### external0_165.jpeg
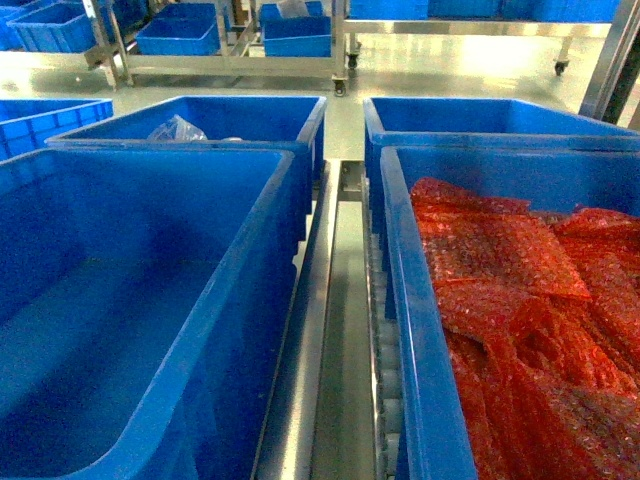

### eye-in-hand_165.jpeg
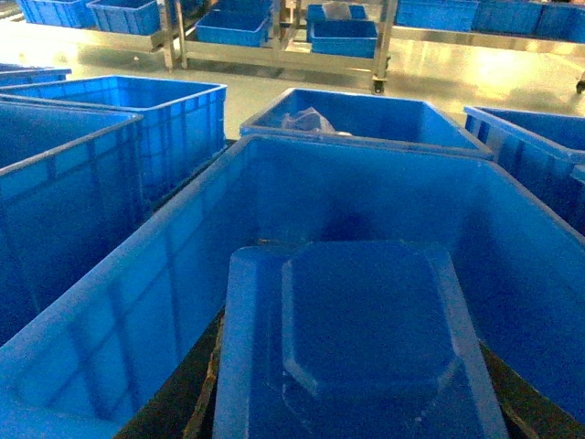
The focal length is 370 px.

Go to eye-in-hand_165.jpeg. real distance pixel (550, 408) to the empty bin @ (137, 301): 21.3 cm
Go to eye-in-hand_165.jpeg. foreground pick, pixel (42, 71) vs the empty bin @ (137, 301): the empty bin @ (137, 301)
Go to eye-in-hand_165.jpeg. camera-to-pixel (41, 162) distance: 35.2 cm
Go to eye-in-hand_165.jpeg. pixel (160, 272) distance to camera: 24.7 cm
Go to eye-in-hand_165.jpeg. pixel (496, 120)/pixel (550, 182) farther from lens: pixel (496, 120)
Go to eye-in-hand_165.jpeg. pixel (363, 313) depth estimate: 6.4 cm
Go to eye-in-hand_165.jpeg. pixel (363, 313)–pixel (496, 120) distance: 75.7 cm
